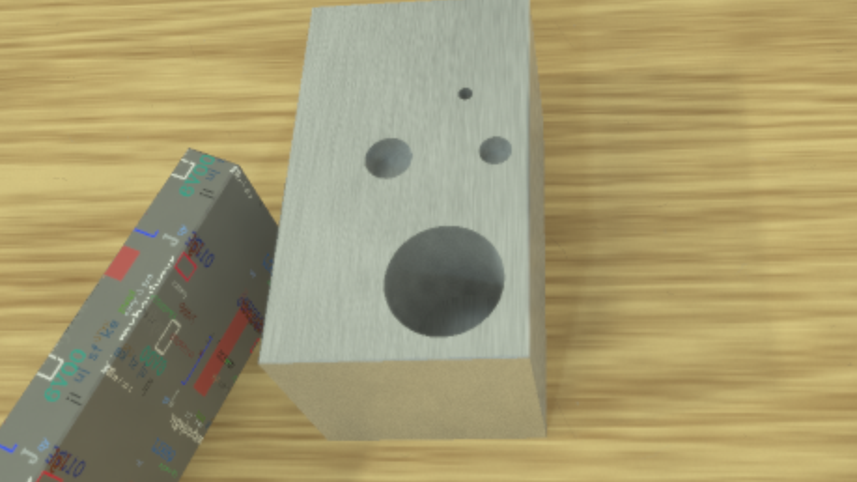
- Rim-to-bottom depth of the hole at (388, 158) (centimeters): 1 centimeter
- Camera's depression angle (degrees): 61°
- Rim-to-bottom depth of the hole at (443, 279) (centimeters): 5 centimeters
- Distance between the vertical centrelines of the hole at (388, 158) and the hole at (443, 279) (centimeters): 5 centimeters
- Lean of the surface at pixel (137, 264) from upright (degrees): 90°
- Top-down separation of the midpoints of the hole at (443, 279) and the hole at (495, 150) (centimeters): 5 centimeters
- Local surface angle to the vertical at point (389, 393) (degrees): 0°
